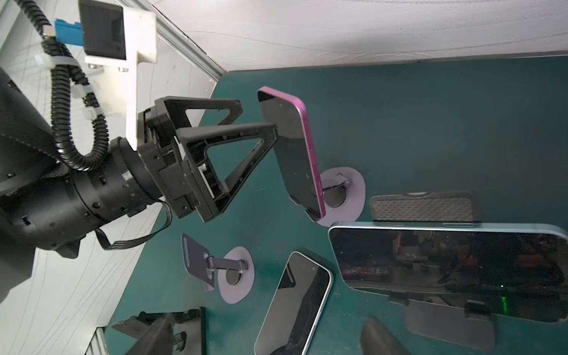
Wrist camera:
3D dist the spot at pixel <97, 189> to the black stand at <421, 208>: 24 centimeters
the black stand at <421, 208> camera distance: 19 centimeters
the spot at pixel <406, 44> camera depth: 37 centimeters
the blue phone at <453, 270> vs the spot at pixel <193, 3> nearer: The blue phone at <453, 270>
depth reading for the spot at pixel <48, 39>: 16 centimeters
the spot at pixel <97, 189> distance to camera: 19 centimeters
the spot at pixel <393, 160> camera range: 34 centimeters
